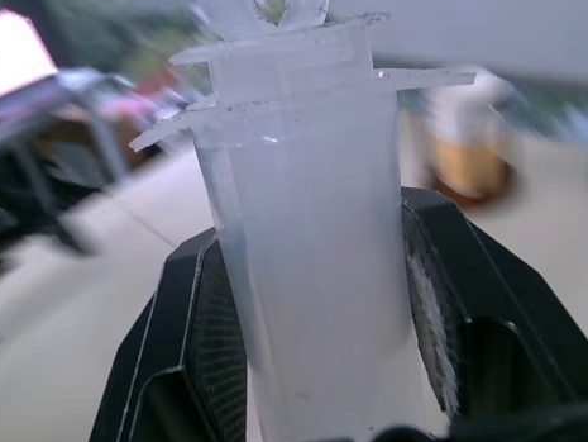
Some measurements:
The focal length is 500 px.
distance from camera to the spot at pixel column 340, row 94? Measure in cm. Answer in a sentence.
The spot at pixel column 340, row 94 lies at roughly 7.6 centimeters from the camera.
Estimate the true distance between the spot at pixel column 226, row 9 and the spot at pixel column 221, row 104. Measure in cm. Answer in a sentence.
The distance from the spot at pixel column 226, row 9 to the spot at pixel column 221, row 104 is 1.5 centimeters.
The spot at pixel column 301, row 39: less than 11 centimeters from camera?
yes
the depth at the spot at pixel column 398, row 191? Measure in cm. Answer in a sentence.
The distance from the camera to the spot at pixel column 398, row 191 is 8.6 centimeters.
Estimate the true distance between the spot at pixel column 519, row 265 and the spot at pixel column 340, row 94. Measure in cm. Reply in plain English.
Straight-line distance, the spot at pixel column 519, row 265 to the spot at pixel column 340, row 94: 3.5 centimeters.
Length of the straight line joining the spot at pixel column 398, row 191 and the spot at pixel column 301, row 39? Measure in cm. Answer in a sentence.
In the real scene, the spot at pixel column 398, row 191 and the spot at pixel column 301, row 39 are separated by 3.0 centimeters, point to point.
